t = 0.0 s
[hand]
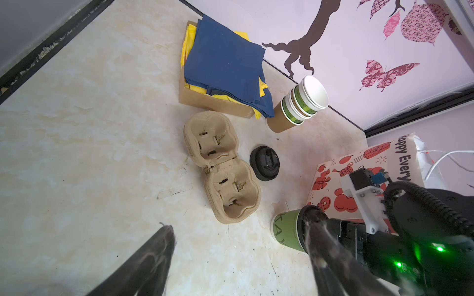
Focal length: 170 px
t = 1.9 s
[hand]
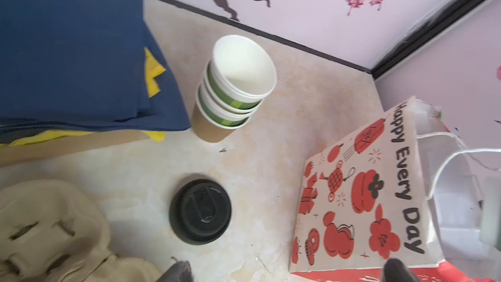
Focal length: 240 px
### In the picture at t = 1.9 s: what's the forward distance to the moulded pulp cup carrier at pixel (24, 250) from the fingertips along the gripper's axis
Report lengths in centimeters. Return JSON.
{"estimate_cm": 11.2}

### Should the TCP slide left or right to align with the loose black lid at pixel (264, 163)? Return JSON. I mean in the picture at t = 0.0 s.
{"estimate": "right"}

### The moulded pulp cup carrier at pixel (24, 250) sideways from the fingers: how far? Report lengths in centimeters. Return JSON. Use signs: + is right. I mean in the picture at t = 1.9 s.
{"right_cm": -26.2}

